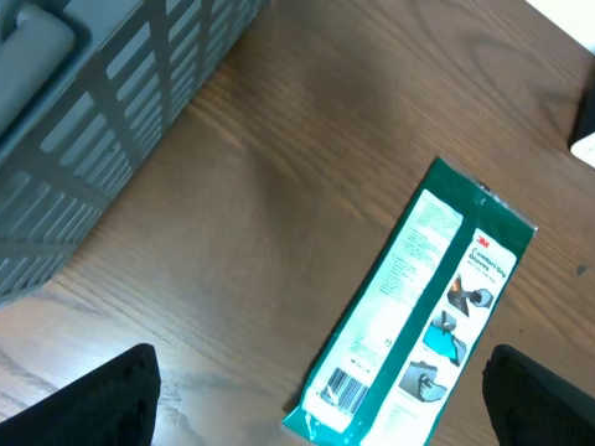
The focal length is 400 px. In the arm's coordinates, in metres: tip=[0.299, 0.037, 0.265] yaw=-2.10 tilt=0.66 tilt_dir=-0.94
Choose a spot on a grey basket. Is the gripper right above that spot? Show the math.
Grey basket: pixel (21, 193)
Where the gripper would land: (228, 303)
Gap right in the picture ≈ -0.092 m
Gap up in the picture ≈ 0.050 m
Picture right, in the arm's axes = (cos(yaw), sin(yaw)) = (cos(-2.10), sin(-2.10)) = (-0.505, -0.863)
Picture up, in the arm's axes = (-sin(yaw), cos(yaw)) = (0.863, -0.505)
Move = gap right · picture right + gap up · picture up = -0.092 · (-0.505, -0.863) + 0.050 · (0.863, -0.505) = (0.090, 0.054) m
Target = tip + move = (0.299, 0.037) + (0.090, 0.054) = (0.389, 0.091) m
Distance to move = √(0.090² + 0.054²) = 0.105 m
Lined up (within 0.02 m)? 0.105 ≥ 0.02, so no
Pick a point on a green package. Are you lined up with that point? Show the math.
Green package: pixel (388, 369)
Where the gripper would land: (228, 303)
Gap right in the picture ≈ 0.146 m
Gap up in the picture ≈ -0.061 m
Picture right, in the arm's axes = (cos(yaw), sin(yaw)) = (cos(-2.10), sin(-2.10)) = (-0.505, -0.863)
Picture up, in the arm's axes = (-sin(yaw), cos(yaw)) = (0.863, -0.505)
Move = gap right · picture right + gap up · picture up = 0.146 · (-0.505, -0.863) + (-0.061) · (0.863, -0.505) = (-0.126, -0.095) m
Target = tip + move = (0.299, 0.037) + (-0.126, -0.095) = (0.173, -0.058) m
Distance to move = √((-0.126)² + (-0.095)²) = 0.158 m
Lined up (within 0.02 m)? 0.158 ≥ 0.02, so no
